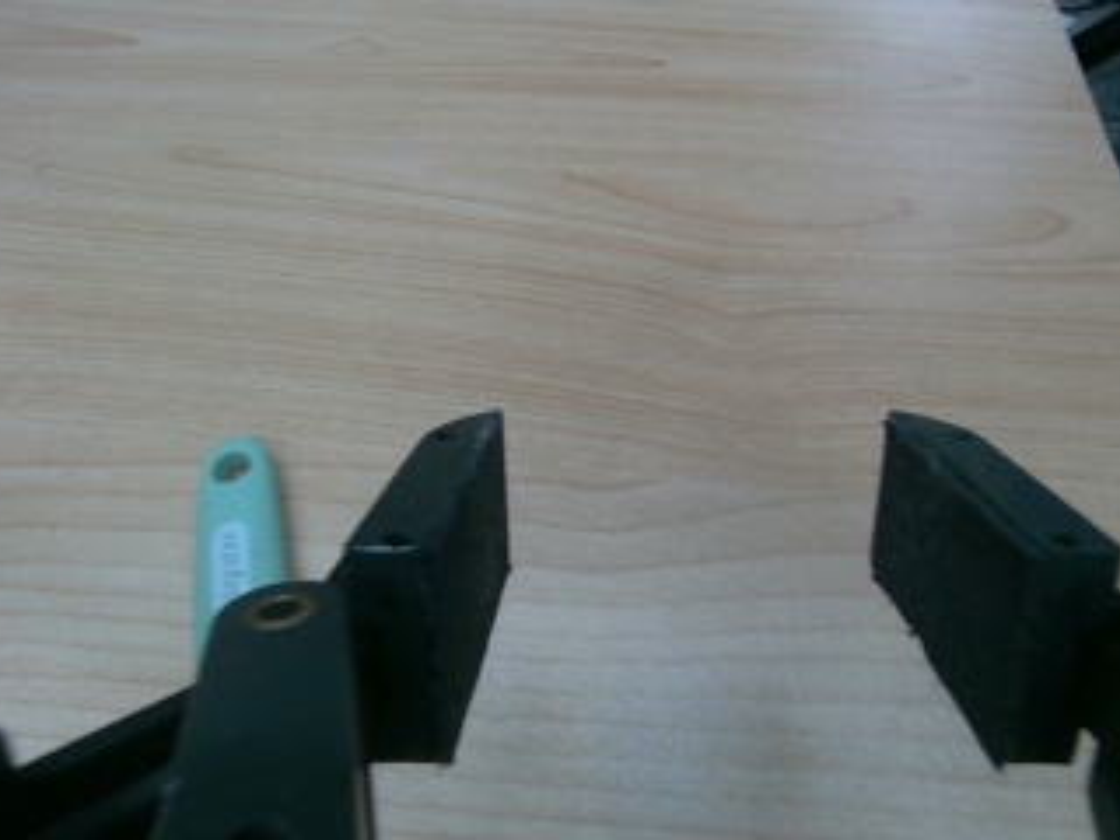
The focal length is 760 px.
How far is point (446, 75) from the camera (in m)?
0.242
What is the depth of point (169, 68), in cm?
24.3
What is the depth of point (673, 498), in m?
0.163
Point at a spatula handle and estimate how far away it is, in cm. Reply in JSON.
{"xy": [232, 526], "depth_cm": 15.0}
